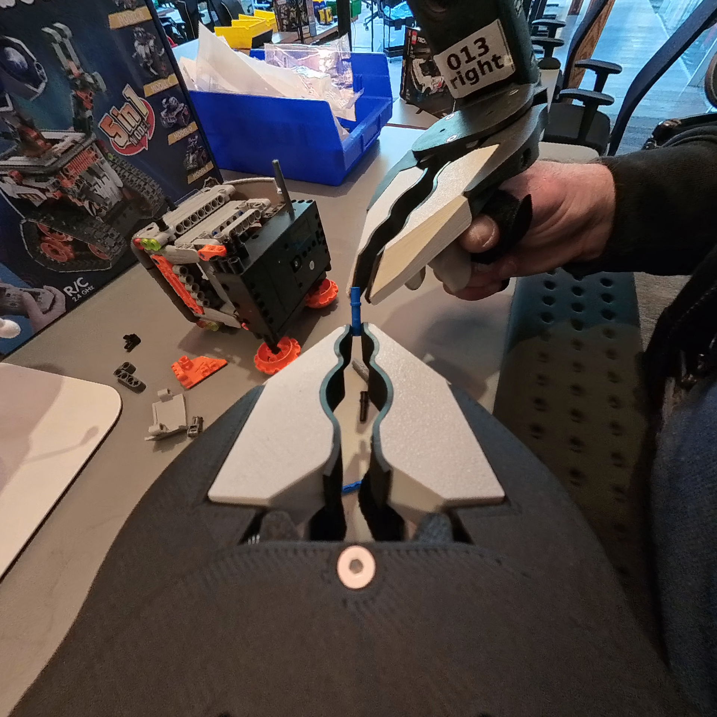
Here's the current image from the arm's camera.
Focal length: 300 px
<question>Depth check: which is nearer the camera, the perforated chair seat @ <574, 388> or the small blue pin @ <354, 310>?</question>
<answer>The small blue pin</answer>
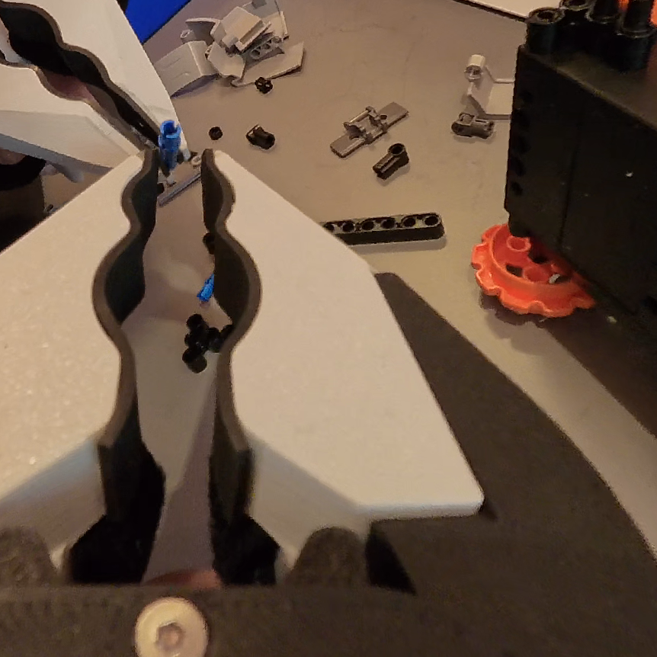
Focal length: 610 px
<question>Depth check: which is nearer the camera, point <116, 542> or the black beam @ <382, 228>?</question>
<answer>Point <116, 542></answer>
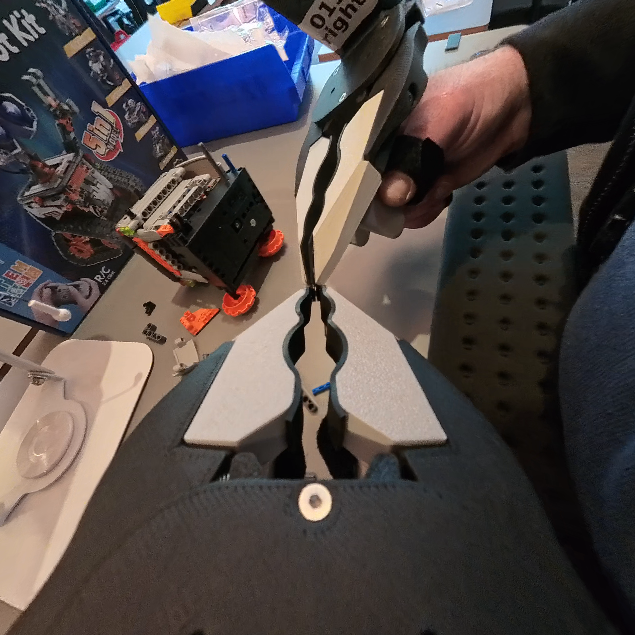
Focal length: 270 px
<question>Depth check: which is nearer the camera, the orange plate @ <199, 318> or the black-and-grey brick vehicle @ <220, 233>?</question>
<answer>The black-and-grey brick vehicle</answer>
